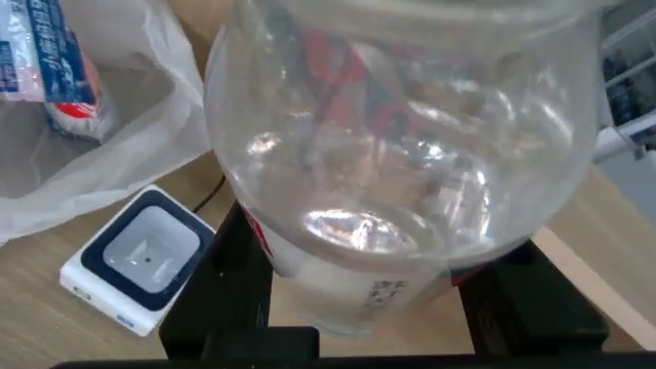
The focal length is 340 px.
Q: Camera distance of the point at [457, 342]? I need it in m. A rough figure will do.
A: 0.48
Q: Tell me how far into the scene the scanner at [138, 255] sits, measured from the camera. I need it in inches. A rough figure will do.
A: 13
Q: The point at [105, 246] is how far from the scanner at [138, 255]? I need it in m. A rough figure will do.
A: 0.03
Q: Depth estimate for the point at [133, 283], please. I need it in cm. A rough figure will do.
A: 33
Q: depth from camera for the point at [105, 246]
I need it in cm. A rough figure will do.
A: 33
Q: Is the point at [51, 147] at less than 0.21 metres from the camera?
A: Nope.
